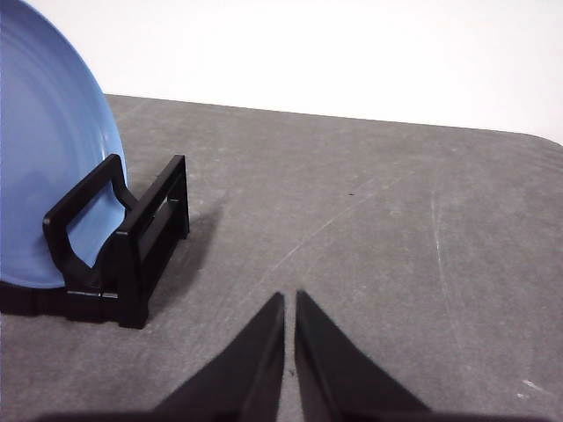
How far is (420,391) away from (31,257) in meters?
0.266

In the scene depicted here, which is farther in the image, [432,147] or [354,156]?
[432,147]

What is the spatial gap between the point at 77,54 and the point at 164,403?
325 mm

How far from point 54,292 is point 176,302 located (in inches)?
3.11

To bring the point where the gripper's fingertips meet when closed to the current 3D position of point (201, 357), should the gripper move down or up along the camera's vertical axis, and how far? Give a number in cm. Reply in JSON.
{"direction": "down", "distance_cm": 6.5}

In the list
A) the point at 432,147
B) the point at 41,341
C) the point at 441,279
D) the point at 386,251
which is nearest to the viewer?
the point at 41,341

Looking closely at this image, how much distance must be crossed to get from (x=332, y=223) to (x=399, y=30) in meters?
0.404

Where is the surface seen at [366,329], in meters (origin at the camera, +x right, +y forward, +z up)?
(0.056, 0.287, -0.086)

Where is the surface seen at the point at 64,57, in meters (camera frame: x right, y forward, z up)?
(-0.175, 0.311, 0.119)

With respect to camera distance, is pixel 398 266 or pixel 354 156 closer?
pixel 398 266

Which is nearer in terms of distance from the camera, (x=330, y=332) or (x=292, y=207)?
(x=330, y=332)

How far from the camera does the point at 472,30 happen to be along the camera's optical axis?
24.81 inches

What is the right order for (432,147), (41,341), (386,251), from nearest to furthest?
(41,341) → (386,251) → (432,147)

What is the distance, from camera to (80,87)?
32.7 cm

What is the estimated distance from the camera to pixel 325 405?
73 millimetres

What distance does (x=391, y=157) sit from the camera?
0.565 m

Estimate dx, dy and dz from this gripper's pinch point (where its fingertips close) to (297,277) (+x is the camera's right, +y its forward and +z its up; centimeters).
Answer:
(0.7, 20.5, -2.6)

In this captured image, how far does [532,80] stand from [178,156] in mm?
621

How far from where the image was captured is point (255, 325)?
0.097m

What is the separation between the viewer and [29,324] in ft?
0.875

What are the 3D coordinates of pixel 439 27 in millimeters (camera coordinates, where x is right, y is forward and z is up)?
(239, 632, 289)

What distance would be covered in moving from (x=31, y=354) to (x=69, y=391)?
4.2 cm

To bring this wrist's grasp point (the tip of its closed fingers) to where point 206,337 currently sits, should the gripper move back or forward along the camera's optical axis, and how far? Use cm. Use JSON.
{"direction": "forward", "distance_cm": 14.7}

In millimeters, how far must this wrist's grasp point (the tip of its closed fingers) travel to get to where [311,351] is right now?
38

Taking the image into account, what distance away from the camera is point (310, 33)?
2.123ft

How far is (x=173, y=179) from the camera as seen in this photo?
1.030 ft

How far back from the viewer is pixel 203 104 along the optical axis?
2.306ft
